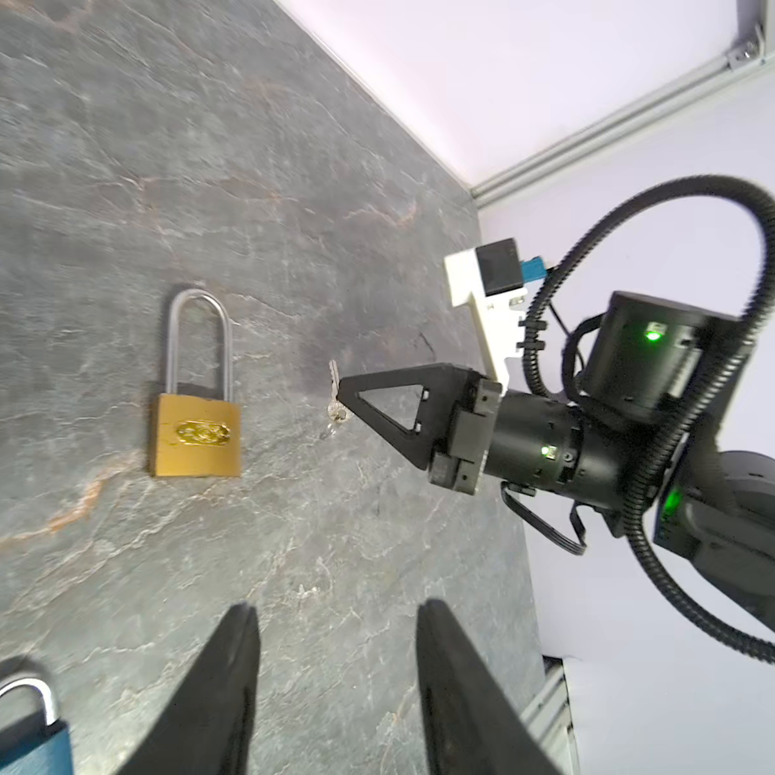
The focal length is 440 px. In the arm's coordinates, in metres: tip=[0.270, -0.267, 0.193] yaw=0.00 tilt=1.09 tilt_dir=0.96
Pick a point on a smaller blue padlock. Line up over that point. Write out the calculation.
Smaller blue padlock: at (24, 738)
Spot straight below the gripper: (46, 590)
Error right in the picture ≈ 0.002 m
Error up in the picture ≈ -0.055 m
Picture right, in the arm's axes = (cos(yaw), sin(yaw)) = (cos(0.00), sin(0.00)) = (1.000, 0.000)
Picture up, in the arm's axes = (-sin(yaw), cos(yaw)) = (0.000, 1.000)
Move = error right × picture right + error up × picture up = 0.002 × (1.000, 0.000) + (-0.055) × (0.000, 1.000) = (0.002, -0.055) m
Goal = tip + move = (0.270, -0.267) + (0.002, -0.055) = (0.272, -0.322) m
Distance to move = √(0.002² + (-0.055)²) = 0.055 m
Lined up before moving (within 0.02 m)? 0.055 ≥ 0.02, so no
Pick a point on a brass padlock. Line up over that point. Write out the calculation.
Brass padlock: at (196, 440)
Spot straight below the gripper: (46, 590)
Error right in the picture ≈ 0.059 m
Error up in the picture ≈ 0.074 m
Picture right, in the arm's axes = (cos(yaw), sin(yaw)) = (cos(0.00), sin(0.00)) = (1.000, 0.000)
Picture up, in the arm's axes = (-sin(yaw), cos(yaw)) = (0.000, 1.000)
Move = error right × picture right + error up × picture up = 0.059 × (1.000, 0.000) + 0.074 × (0.000, 1.000) = (0.059, 0.074) m
Goal = tip + move = (0.270, -0.267) + (0.059, 0.074) = (0.329, -0.193) m
Distance to move = √(0.059² + 0.074²) = 0.095 m
Lined up before moving (within 0.02 m)? 0.095 ≥ 0.02, so no
